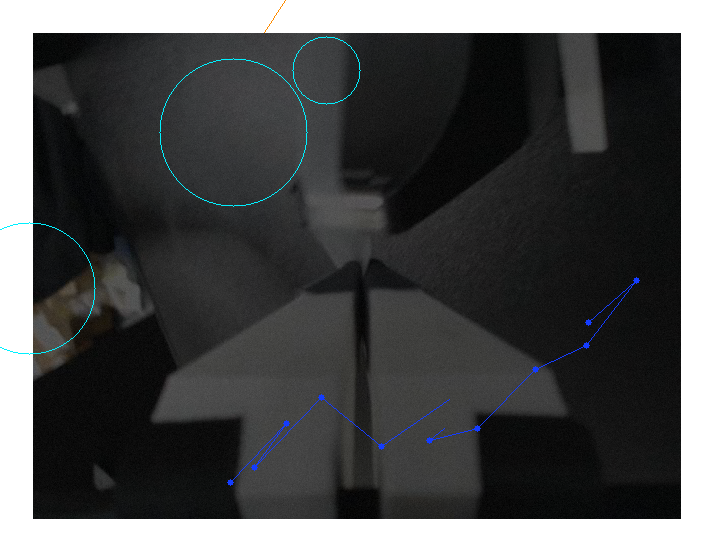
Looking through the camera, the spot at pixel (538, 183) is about 18.6 cm away.
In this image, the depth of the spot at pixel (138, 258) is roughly 41.5 cm.
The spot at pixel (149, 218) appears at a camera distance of 37.6 cm.
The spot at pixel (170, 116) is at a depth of 30.9 cm.
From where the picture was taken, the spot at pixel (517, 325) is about 21.7 cm away.
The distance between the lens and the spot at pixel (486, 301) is 22.2 cm.
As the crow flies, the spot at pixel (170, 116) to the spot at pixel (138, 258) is 13.4 cm.
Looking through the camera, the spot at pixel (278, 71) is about 23.8 cm away.
